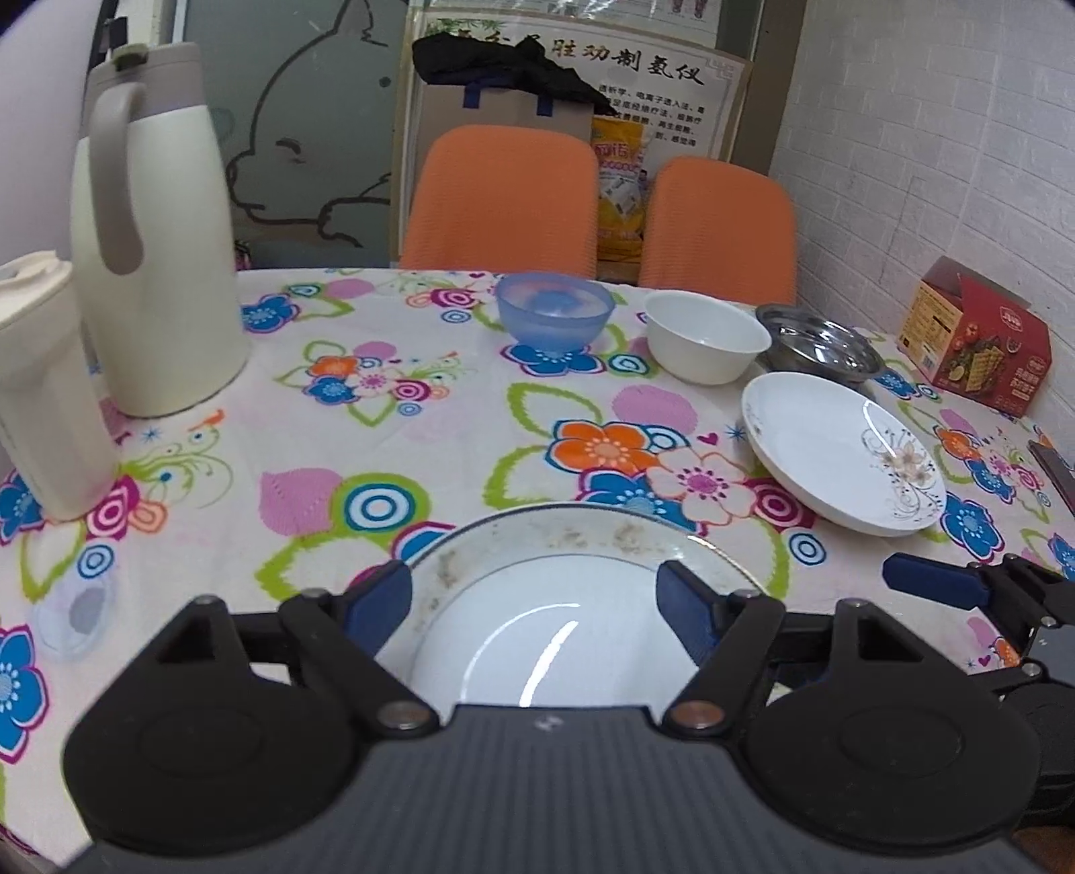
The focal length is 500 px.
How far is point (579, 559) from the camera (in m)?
0.234
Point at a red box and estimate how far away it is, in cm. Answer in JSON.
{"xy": [975, 341], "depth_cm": 48.8}
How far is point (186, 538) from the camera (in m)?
0.218
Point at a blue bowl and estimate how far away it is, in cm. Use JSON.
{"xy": [554, 298], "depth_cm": 46.3}
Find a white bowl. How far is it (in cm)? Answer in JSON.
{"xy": [689, 353], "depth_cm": 38.6}
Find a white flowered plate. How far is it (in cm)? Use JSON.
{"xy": [841, 453], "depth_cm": 37.2}
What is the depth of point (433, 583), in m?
0.202
